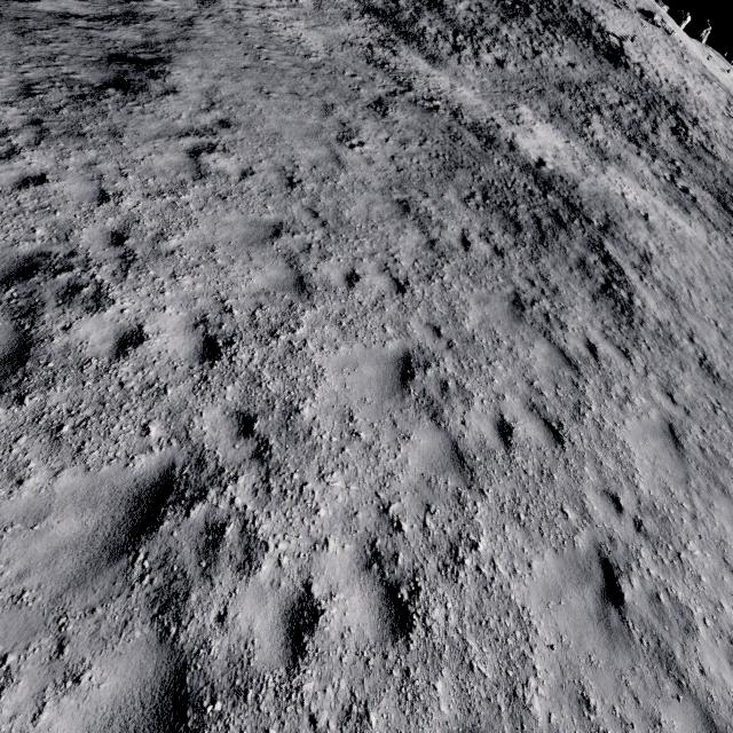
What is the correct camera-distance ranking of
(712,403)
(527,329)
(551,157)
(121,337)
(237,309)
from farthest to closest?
(551,157)
(712,403)
(527,329)
(237,309)
(121,337)

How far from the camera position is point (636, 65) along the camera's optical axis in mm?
31922

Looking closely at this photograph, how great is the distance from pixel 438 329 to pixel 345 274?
86.6 inches

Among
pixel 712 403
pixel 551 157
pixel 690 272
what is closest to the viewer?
pixel 712 403

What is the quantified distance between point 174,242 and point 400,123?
36.7 ft

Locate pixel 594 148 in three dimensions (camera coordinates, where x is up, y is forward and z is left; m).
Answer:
(12.20, 20.50, -12.78)

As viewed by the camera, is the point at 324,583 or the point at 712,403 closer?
the point at 324,583

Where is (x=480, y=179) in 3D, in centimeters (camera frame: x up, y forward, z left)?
(659, 1290, -401)

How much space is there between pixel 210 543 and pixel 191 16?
1936cm

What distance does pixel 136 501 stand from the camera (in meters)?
3.84

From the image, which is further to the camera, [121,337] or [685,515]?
[685,515]

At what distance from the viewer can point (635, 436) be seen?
7043 mm

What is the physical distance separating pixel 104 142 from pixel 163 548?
8.49 meters

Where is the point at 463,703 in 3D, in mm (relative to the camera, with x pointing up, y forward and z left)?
(-3318, 3605, -952)

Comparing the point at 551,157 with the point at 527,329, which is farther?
the point at 551,157

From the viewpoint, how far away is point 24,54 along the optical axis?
9.06 m

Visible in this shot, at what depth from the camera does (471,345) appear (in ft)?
23.9

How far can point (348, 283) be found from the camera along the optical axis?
7.37 m

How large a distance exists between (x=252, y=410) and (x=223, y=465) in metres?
0.83

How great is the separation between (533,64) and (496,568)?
32387 millimetres

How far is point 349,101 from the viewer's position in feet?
44.8

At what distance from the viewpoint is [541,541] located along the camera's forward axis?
5.02 meters

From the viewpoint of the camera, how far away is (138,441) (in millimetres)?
4223
